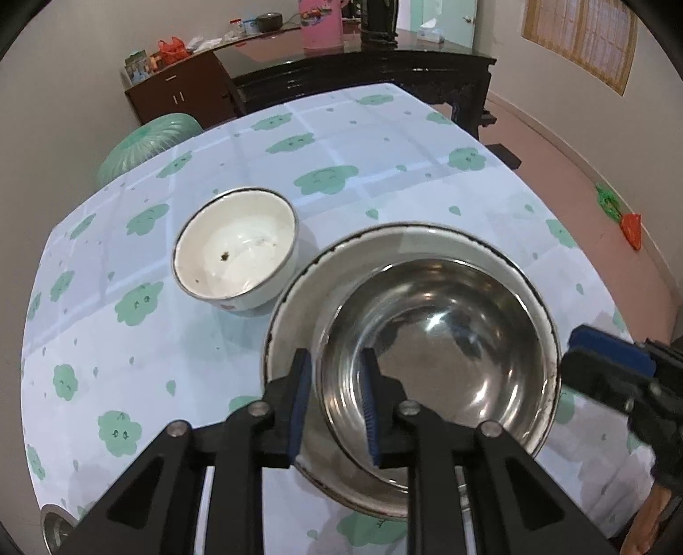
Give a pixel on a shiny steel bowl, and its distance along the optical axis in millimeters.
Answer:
(436, 345), 151 millimeters

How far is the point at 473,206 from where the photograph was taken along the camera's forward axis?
0.821 ft

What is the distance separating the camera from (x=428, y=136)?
320mm

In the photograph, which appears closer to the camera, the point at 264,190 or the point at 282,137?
the point at 264,190

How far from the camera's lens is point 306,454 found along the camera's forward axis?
0.337ft

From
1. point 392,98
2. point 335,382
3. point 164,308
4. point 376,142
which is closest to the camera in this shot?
point 335,382

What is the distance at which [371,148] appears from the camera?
0.306 m

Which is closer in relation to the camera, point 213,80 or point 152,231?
point 152,231

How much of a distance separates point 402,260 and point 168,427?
136mm

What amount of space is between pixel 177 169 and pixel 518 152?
2.257 m

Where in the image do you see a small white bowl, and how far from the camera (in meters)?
(237, 251), 0.239 meters

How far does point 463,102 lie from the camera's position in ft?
2.724

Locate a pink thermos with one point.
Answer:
(321,17)

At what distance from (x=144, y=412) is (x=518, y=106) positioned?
3267mm

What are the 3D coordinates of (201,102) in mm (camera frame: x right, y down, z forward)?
(-1223, -1568, 1793)

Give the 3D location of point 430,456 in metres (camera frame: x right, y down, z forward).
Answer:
(0.023, 0.045, 0.055)

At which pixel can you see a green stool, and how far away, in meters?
(148, 141), 0.758 meters

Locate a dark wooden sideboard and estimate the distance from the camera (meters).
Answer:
[365, 70], 0.607 meters

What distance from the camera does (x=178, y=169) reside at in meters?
0.327

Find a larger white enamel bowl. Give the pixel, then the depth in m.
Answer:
(298,296), 0.142 m

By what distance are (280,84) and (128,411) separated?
73.2 centimetres

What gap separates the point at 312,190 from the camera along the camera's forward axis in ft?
0.892

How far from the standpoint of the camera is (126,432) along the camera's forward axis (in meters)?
0.150
